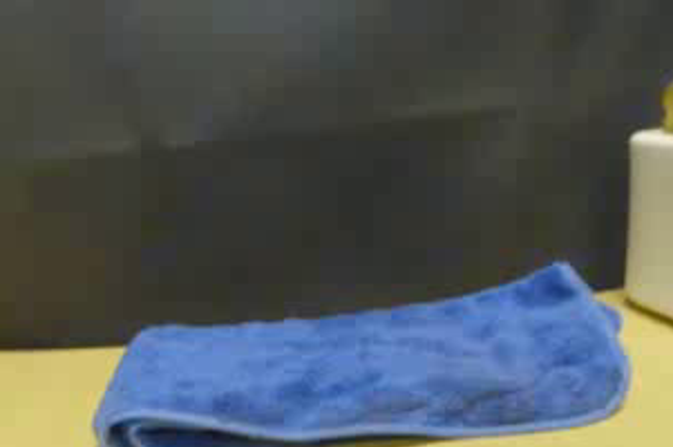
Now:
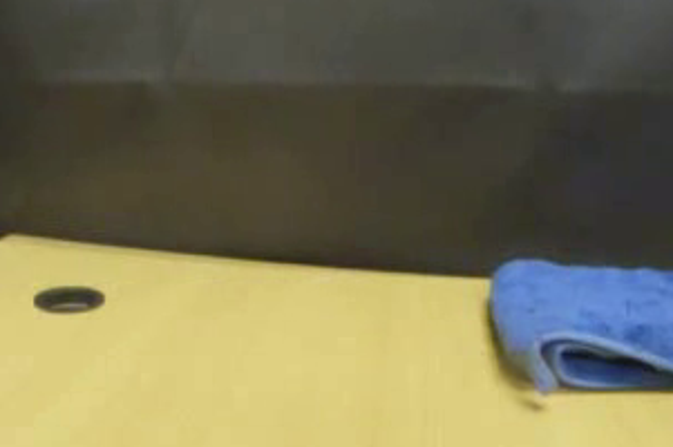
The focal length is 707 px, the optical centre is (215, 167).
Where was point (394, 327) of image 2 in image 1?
[13, 410]
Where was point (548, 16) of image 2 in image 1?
[143, 69]
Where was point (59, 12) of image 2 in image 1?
out of view
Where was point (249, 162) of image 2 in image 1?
out of view
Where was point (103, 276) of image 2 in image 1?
out of view
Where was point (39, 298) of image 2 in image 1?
out of view
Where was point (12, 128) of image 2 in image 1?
out of view
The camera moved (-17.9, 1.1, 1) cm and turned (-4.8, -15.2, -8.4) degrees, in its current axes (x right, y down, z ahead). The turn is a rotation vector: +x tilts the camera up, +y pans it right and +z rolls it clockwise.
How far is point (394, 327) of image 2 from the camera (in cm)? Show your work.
In image 1: (13, 410)
Lens distortion: too large to triangulate
Depth ~ 52.6 cm
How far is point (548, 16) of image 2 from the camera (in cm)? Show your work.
In image 1: (143, 69)
Lens distortion: too large to triangulate
Depth ~ 55.6 cm
